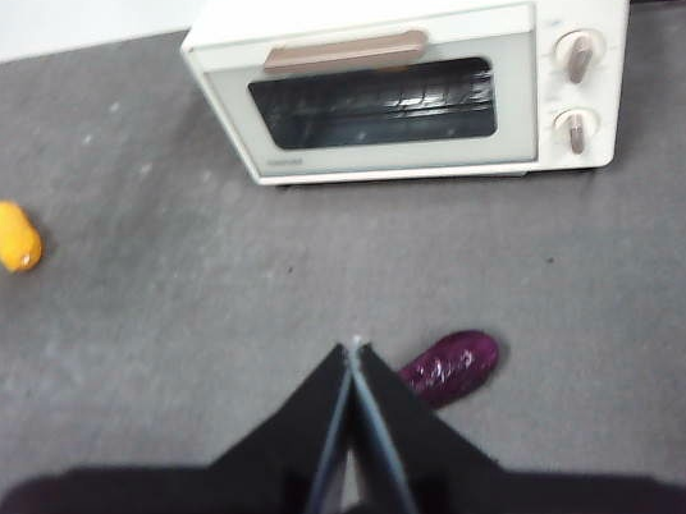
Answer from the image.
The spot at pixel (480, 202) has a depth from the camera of 574 mm.
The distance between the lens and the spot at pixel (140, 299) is 605 mm.
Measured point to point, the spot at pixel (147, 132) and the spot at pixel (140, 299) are 290 mm apart.
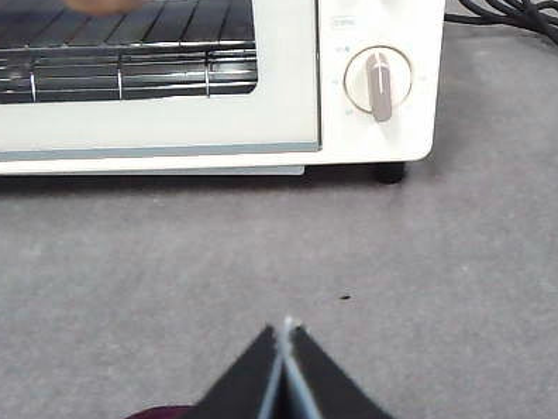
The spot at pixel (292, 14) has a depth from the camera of 331 mm.
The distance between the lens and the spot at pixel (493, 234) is 357 mm.
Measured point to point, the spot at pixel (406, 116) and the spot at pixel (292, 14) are 86 mm apart.
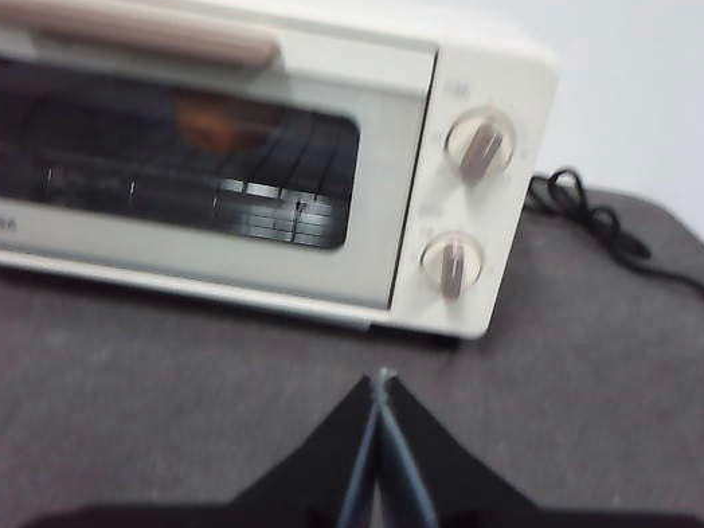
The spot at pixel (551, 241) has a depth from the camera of 625 mm.
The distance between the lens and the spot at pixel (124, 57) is 324 mm.
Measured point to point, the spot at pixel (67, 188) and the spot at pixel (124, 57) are 92 mm apart.
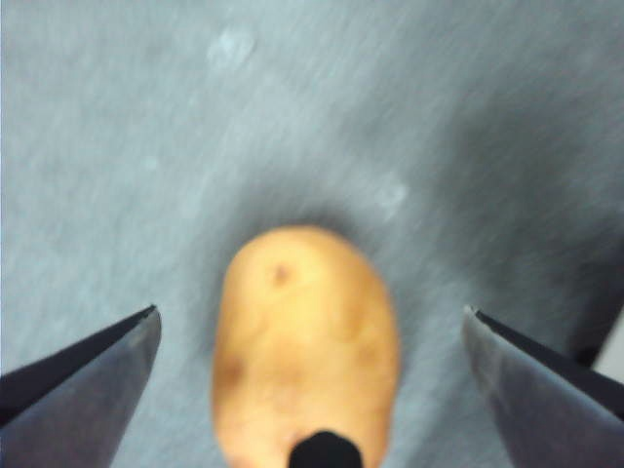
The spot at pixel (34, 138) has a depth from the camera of 175 mm.
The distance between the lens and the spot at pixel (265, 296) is 136 mm.
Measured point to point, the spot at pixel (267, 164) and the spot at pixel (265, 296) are 67 mm apart.
